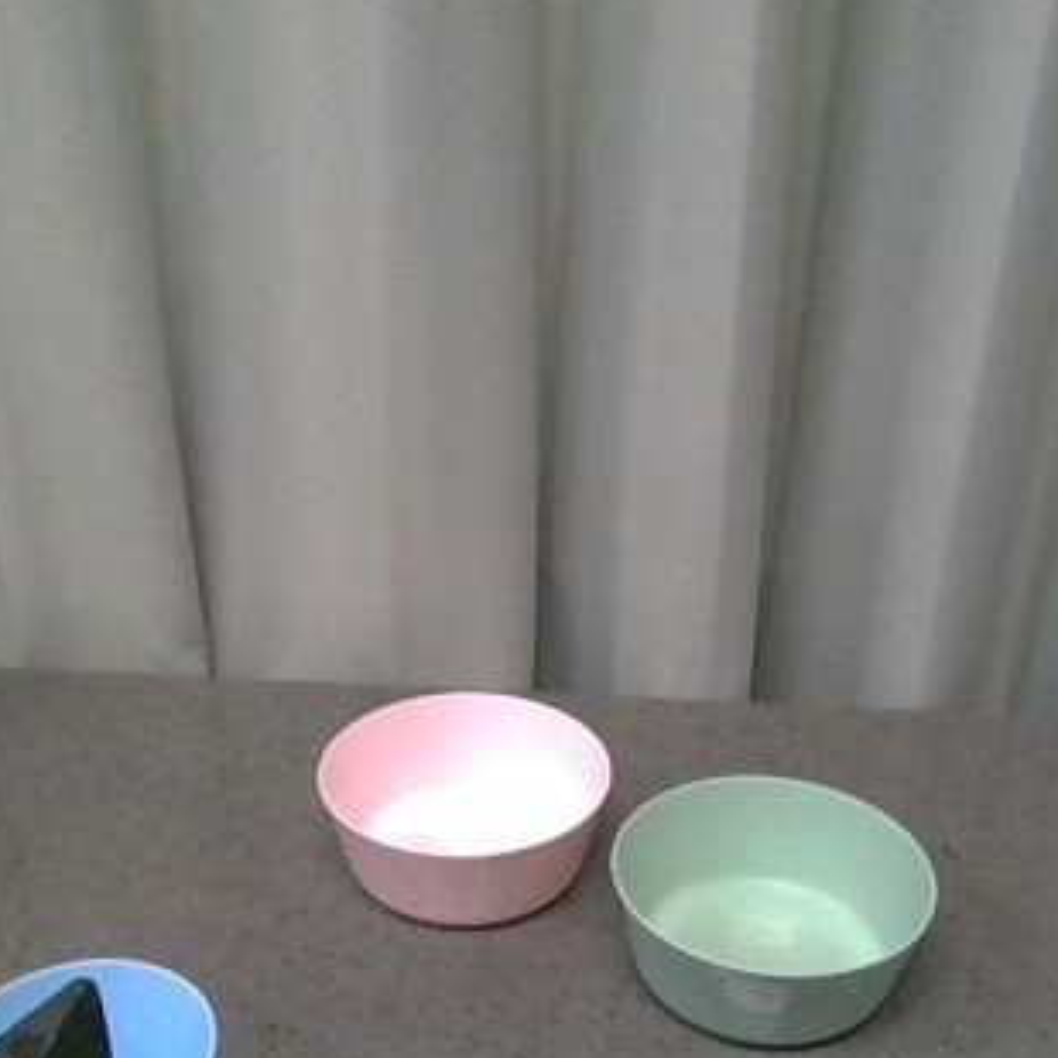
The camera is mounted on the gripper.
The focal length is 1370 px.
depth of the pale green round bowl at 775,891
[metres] 0.55m.
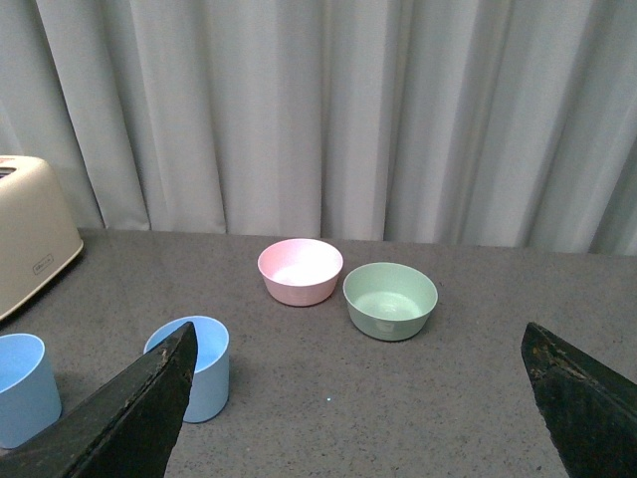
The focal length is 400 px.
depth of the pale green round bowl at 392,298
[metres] 0.55m.
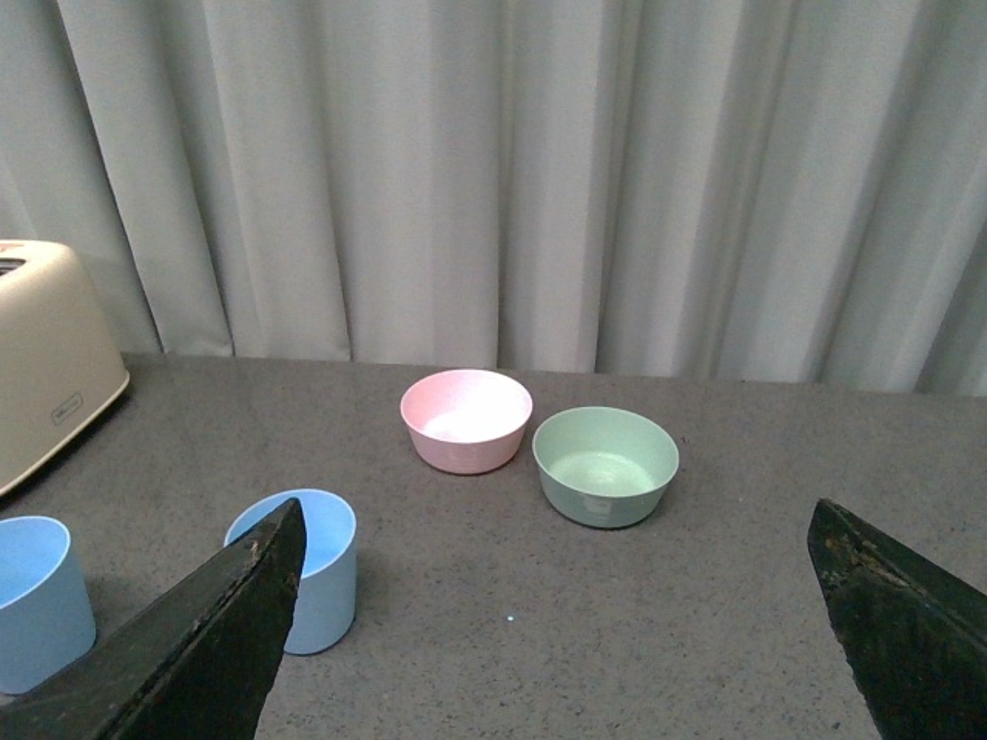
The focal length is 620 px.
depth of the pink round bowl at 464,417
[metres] 0.61m.
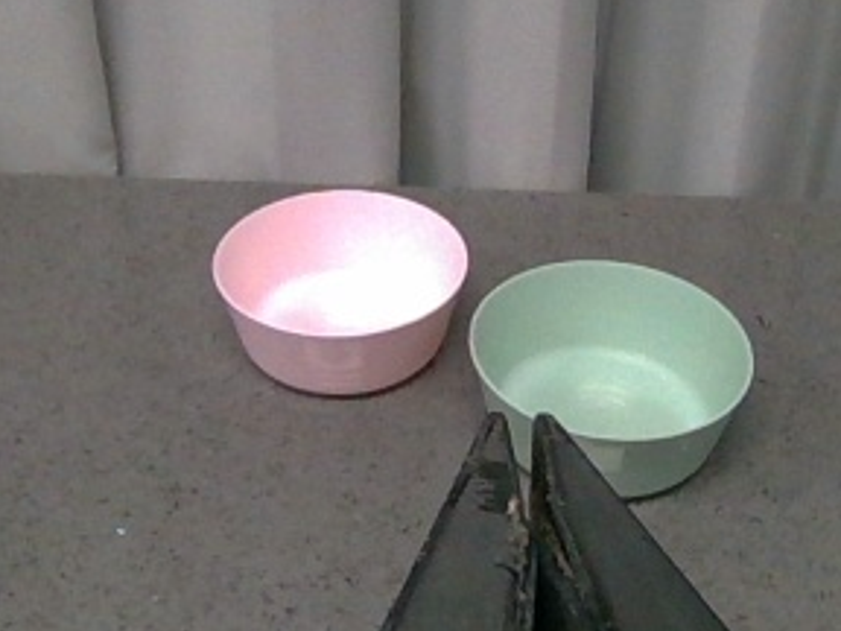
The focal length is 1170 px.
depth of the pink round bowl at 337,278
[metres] 0.60m.
